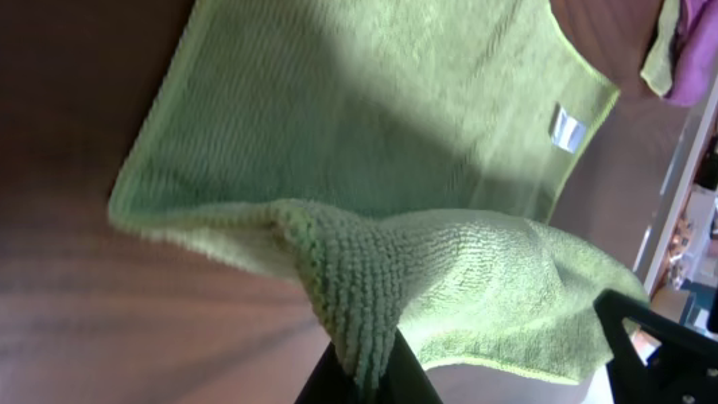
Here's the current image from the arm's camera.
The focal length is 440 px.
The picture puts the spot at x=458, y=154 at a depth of twenty-three centimetres.
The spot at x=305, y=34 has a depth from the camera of fourteen centimetres.
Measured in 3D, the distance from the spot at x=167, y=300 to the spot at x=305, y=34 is nine centimetres.
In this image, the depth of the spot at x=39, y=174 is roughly ten centimetres.
